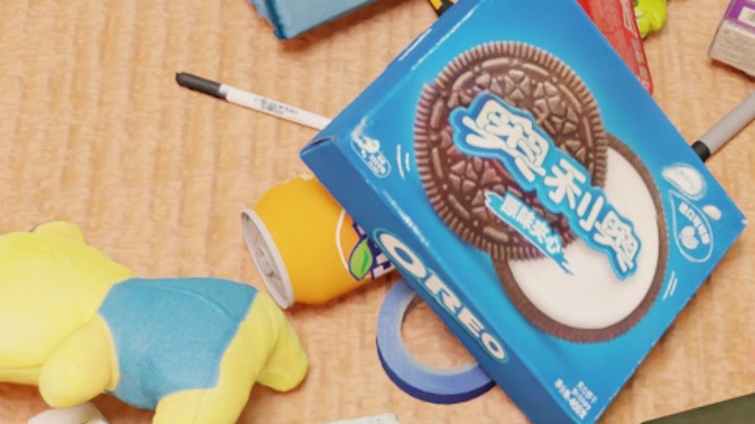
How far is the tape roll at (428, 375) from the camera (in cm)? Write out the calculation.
Edges: (388, 289), (482, 395)
Physical span ≈ 9.0 cm
Span in the image = √((482 − 388)² + (395 − 289)²) = 142 px
Focal length ≈ 1430 px
Depth = focal length × physical span / span in the image = 1430 × 9.0 / 142 = 90.6 cm
